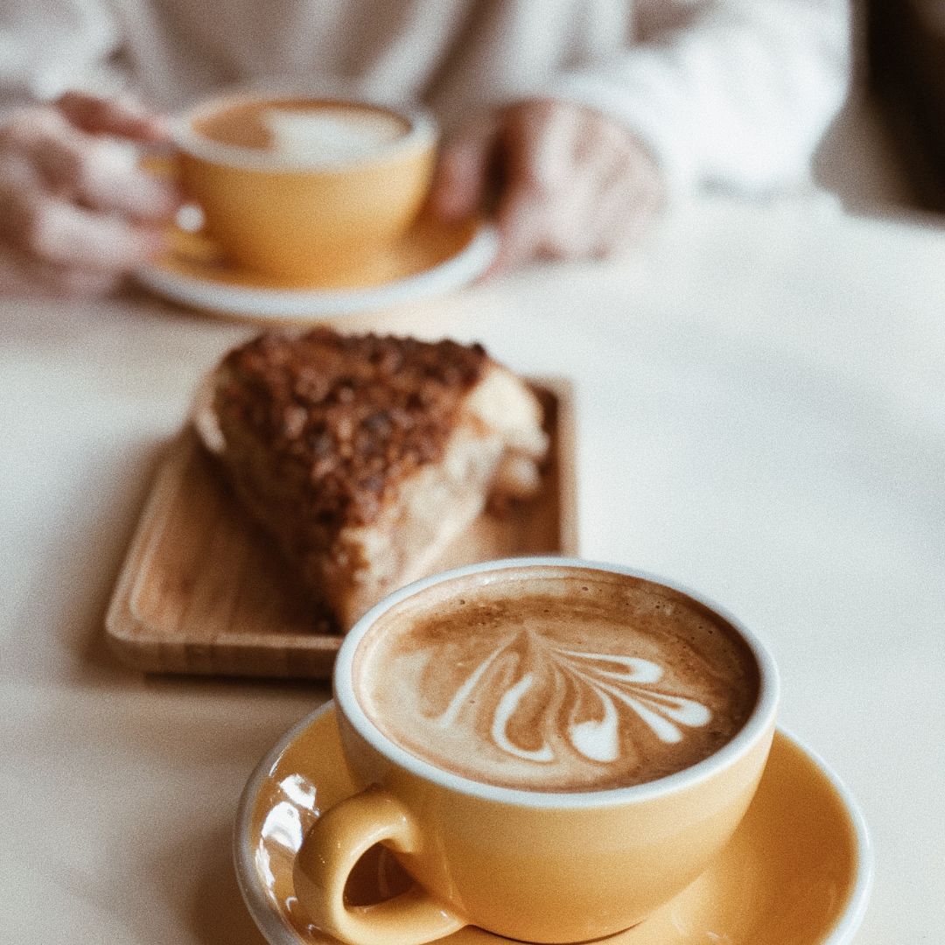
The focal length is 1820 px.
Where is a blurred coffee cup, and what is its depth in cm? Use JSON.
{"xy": [304, 178], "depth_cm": 68.5}
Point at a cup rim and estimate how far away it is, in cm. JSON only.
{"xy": [548, 798], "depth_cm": 38.5}
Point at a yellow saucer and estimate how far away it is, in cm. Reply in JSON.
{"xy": [333, 297], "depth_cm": 69.3}
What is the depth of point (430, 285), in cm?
70.2
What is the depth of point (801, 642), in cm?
51.9
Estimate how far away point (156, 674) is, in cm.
50.0
